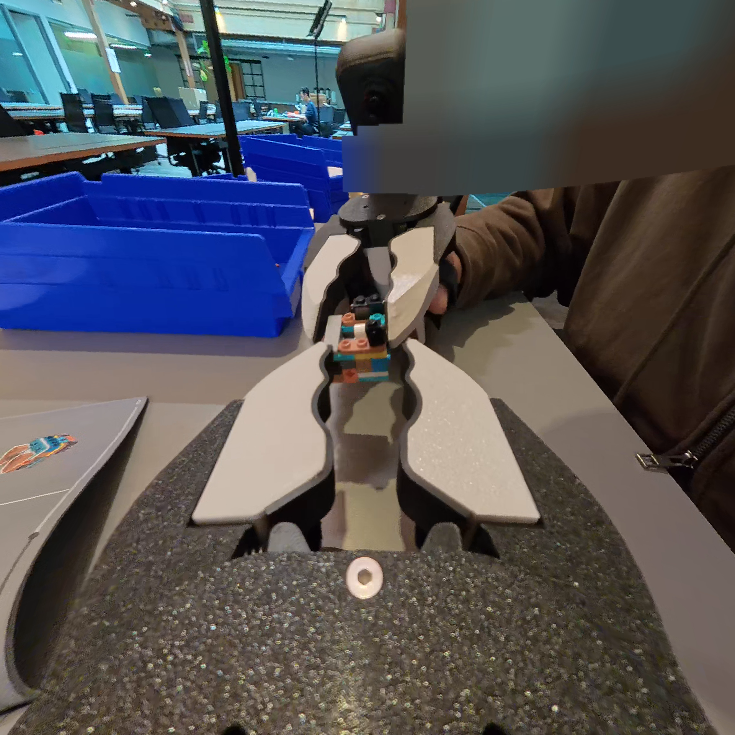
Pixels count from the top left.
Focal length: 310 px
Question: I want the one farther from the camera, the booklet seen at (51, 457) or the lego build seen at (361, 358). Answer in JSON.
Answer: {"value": "booklet"}

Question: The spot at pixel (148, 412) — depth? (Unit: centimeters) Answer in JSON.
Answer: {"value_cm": 22.9}

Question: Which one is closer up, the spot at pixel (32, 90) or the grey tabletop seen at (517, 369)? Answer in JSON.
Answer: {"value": "grey tabletop seen at (517, 369)"}

